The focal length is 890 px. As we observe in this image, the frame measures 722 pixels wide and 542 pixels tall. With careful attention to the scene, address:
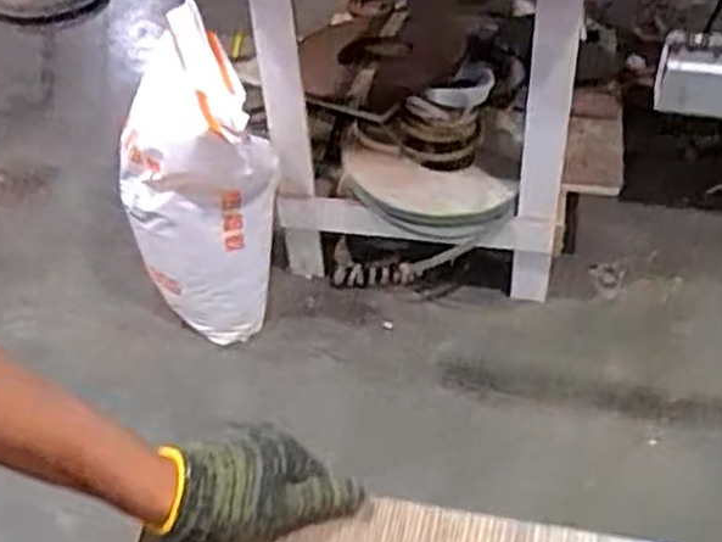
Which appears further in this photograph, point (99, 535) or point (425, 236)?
point (425, 236)

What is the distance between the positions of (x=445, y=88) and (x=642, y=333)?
2.242 ft

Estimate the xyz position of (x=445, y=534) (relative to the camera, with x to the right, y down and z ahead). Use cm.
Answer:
(6.2, 19.2, 64.7)

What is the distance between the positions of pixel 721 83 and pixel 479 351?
876 mm

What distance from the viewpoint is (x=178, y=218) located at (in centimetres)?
176.4

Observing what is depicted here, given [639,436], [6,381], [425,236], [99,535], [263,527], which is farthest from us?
[425,236]

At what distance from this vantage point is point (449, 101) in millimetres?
1914

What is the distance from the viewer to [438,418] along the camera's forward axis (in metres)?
1.84

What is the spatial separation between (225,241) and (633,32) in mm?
1424

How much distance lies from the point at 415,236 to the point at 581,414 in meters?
0.50

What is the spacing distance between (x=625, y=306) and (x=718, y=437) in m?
0.38

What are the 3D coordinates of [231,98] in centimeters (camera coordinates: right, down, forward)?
(-23.5, -31.8, 165.7)

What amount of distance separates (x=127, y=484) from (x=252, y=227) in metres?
1.24

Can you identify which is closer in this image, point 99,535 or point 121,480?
point 121,480

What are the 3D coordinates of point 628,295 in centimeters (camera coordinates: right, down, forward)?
(61.3, 5.6, 199.8)

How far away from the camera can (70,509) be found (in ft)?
5.06

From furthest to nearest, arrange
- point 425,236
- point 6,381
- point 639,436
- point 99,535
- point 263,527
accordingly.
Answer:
1. point 425,236
2. point 639,436
3. point 99,535
4. point 263,527
5. point 6,381

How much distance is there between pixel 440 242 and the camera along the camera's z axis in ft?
6.19

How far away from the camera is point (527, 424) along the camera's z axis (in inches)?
70.10

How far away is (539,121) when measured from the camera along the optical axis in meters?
1.68

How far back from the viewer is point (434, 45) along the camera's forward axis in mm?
2000

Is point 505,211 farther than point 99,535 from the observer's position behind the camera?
Yes

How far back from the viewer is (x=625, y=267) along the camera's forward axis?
204.1 cm
